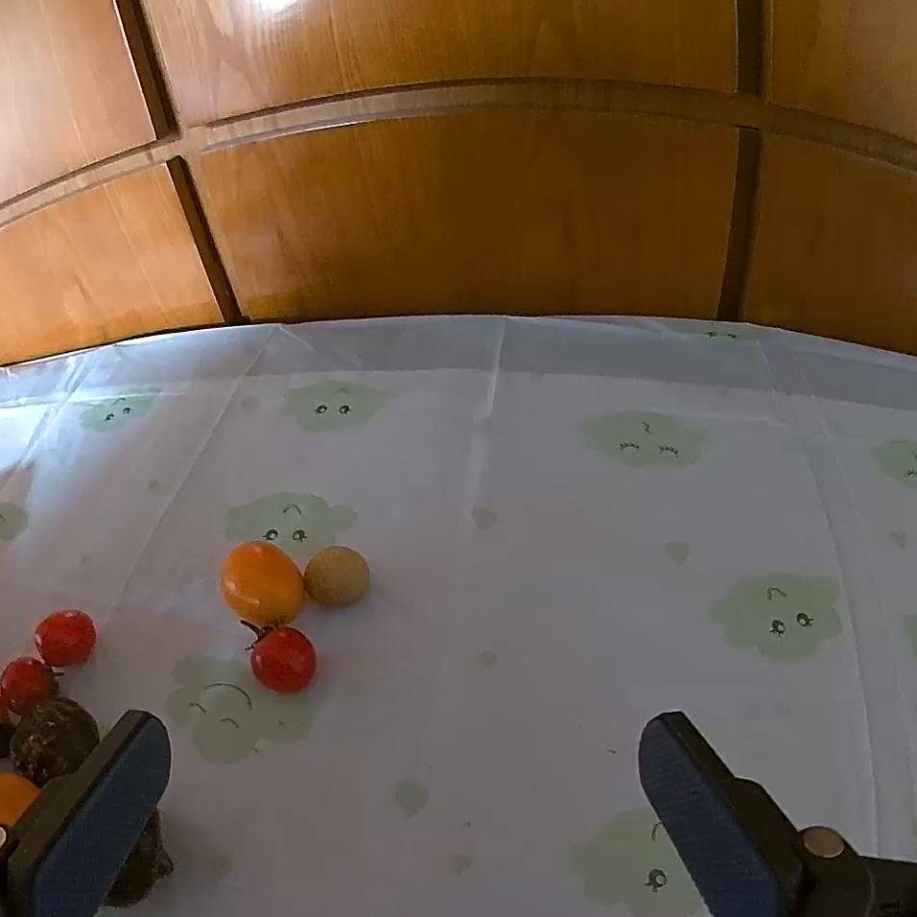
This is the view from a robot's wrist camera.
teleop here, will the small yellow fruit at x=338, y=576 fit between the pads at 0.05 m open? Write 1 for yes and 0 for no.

1

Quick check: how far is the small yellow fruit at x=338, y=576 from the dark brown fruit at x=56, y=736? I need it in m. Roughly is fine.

0.14

